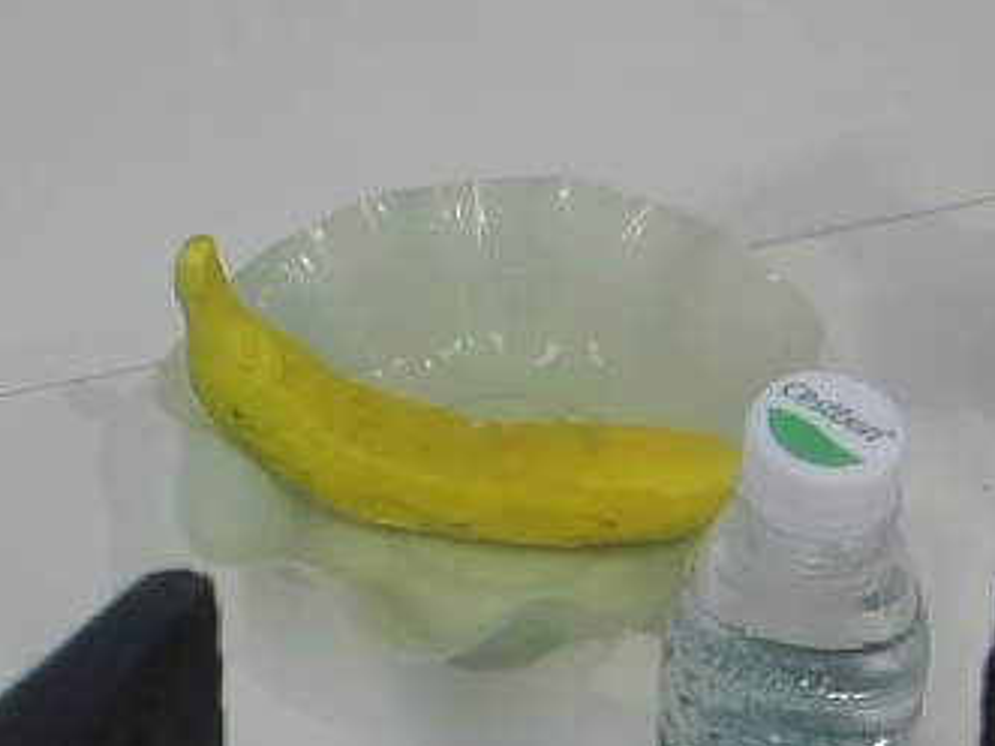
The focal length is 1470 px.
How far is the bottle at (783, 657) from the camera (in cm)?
31.8
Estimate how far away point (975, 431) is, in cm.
54.2
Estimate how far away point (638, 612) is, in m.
0.468
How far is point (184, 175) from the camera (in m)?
0.671
